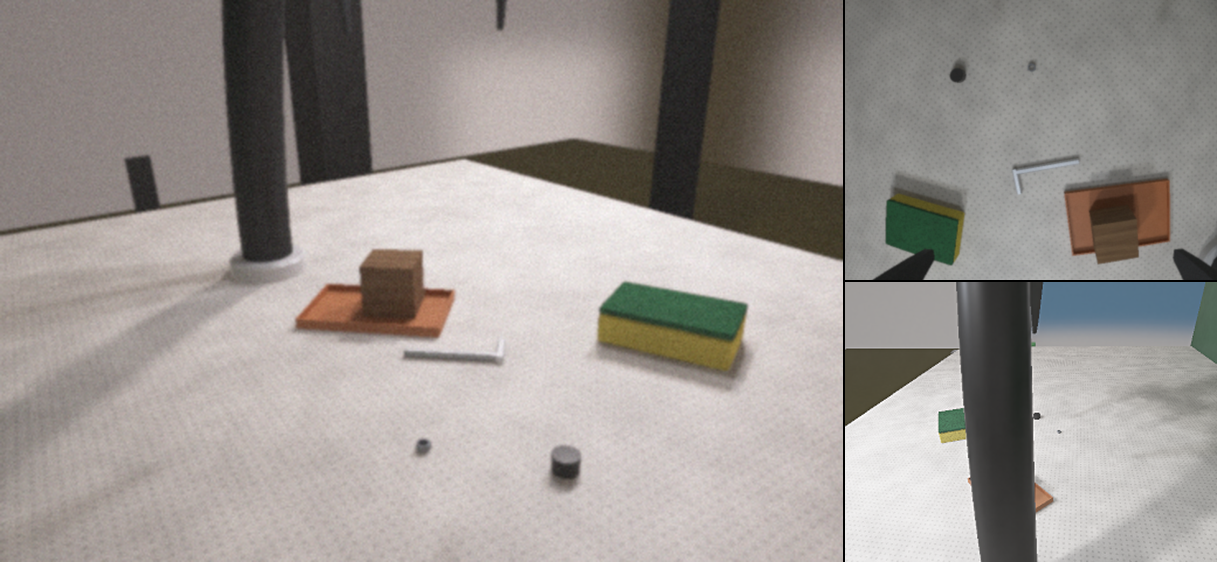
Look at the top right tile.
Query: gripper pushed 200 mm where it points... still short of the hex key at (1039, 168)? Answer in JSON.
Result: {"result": true}
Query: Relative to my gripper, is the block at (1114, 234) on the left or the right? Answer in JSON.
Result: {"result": "right"}
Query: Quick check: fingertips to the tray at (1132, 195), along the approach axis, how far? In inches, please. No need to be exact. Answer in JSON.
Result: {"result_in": 10}
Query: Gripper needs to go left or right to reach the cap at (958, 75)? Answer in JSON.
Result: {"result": "left"}
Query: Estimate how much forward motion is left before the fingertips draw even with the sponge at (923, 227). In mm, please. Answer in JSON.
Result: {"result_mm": 230}
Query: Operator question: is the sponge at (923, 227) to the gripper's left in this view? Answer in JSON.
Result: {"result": true}
